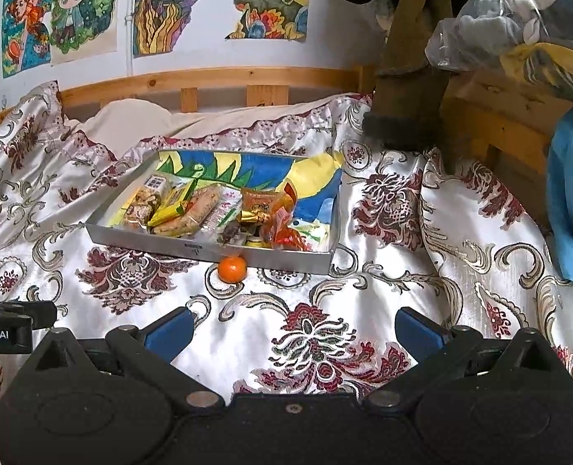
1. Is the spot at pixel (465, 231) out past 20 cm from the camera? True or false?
True
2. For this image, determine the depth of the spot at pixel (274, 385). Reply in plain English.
As far as I can tell, the spot at pixel (274, 385) is 24 cm from the camera.
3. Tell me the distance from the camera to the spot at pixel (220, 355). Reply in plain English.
From the viewpoint of this photo, the spot at pixel (220, 355) is 26 cm away.
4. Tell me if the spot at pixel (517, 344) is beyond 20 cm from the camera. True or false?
False
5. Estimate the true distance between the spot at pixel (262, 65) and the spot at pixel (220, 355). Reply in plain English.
Between the spot at pixel (262, 65) and the spot at pixel (220, 355), the distance is 84 cm.
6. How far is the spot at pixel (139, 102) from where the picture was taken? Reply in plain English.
The z-distance from the camera to the spot at pixel (139, 102) is 75 cm.
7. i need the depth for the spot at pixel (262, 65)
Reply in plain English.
From where the picture was taken, the spot at pixel (262, 65) is about 84 cm away.
